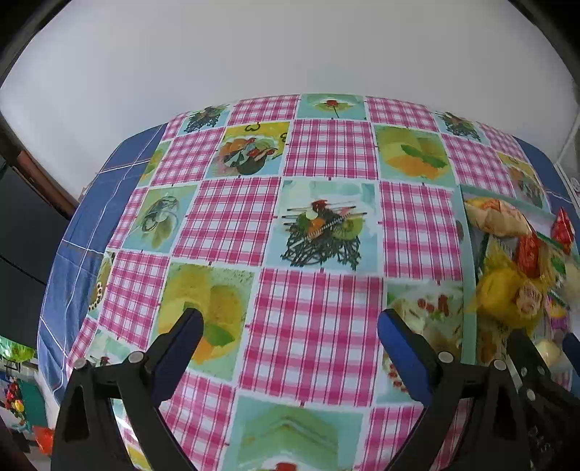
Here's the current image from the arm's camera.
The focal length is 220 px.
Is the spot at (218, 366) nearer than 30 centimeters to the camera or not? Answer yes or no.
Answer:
yes
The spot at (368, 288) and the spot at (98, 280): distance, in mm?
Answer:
399 millimeters or so.
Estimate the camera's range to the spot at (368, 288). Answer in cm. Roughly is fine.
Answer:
20 centimeters, roughly.
